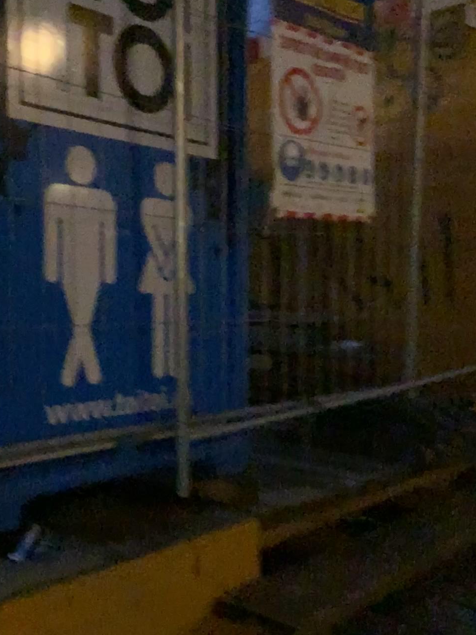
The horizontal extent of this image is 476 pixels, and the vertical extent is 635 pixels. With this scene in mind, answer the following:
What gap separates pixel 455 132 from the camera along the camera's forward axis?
12.9ft

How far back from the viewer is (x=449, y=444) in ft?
10.6

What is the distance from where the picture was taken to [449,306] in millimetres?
3990

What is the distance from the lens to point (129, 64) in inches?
87.2

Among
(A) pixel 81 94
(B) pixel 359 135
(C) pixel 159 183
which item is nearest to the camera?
(A) pixel 81 94

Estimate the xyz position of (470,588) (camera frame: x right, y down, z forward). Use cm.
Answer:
(82, 96, 285)

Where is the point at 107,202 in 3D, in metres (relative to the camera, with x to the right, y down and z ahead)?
(-0.36, -0.31, 2.15)

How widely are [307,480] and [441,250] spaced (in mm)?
1625

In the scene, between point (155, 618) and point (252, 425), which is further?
point (252, 425)

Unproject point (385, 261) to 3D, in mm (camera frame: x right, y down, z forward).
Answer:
(788, -297, 4296)

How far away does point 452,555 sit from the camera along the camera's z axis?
9.86 feet

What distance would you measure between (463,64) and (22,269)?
2.76 meters

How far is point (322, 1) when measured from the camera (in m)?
2.74

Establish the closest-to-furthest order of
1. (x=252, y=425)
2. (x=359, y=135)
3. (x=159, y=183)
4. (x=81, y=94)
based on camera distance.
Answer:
(x=81, y=94)
(x=159, y=183)
(x=252, y=425)
(x=359, y=135)

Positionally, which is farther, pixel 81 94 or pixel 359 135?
pixel 359 135

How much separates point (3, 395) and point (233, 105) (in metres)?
1.19

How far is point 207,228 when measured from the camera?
2.43m

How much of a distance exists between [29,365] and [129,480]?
799mm

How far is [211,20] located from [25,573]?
170 cm

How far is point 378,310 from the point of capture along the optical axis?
4.33 meters

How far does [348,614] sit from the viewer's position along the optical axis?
2357 mm

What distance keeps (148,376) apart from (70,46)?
0.93 m
